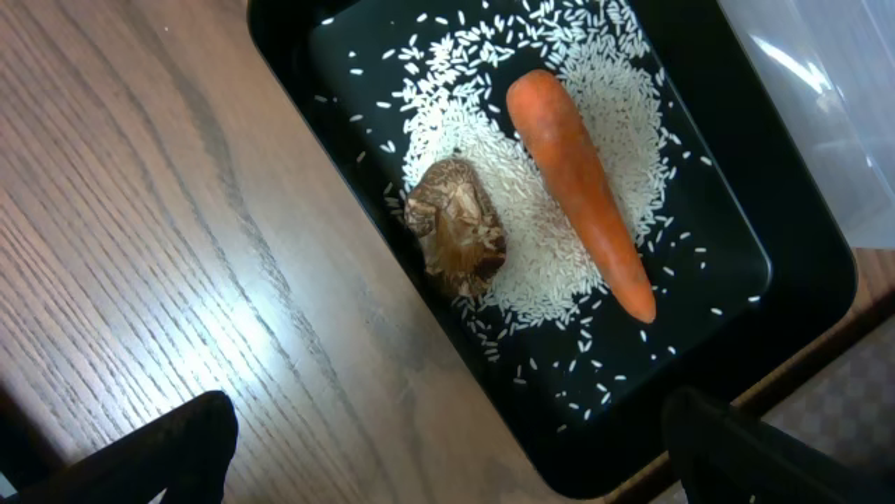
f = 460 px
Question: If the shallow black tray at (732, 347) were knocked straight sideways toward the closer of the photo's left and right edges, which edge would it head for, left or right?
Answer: right

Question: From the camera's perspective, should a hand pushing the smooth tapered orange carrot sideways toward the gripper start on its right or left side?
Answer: right

